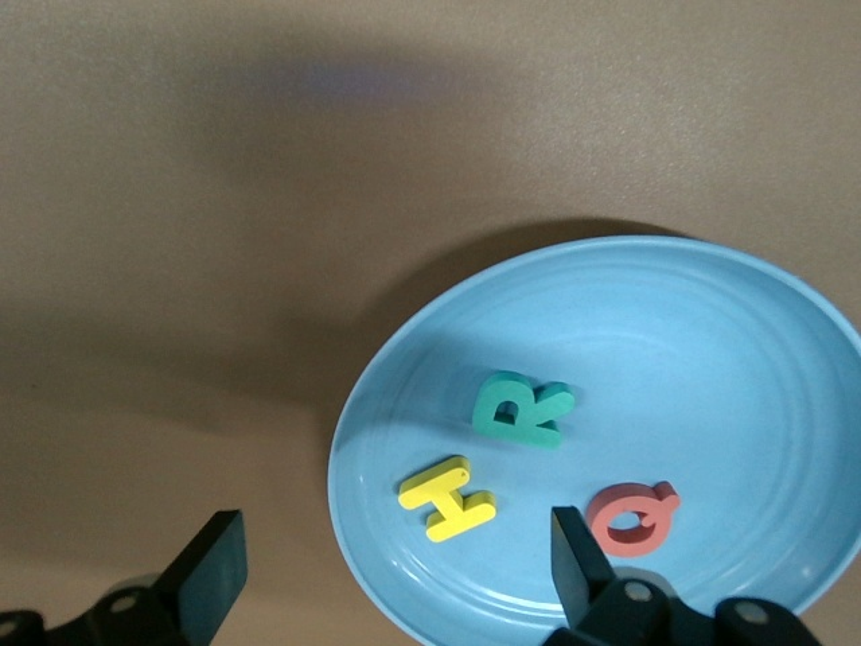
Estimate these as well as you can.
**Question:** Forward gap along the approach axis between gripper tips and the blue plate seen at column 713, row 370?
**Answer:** 29mm

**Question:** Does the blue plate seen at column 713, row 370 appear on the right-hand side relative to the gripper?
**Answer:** Yep

